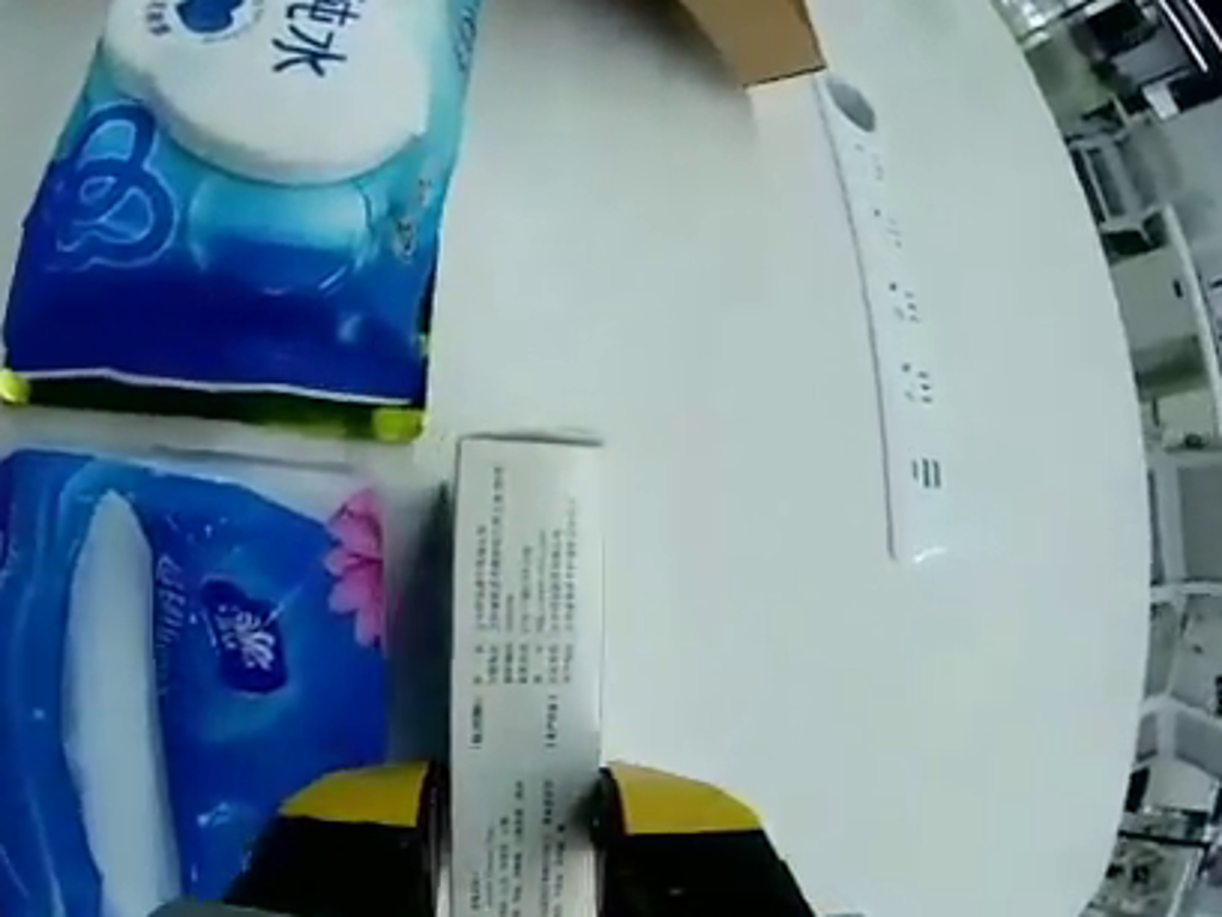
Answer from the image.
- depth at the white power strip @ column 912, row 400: 257 millimeters
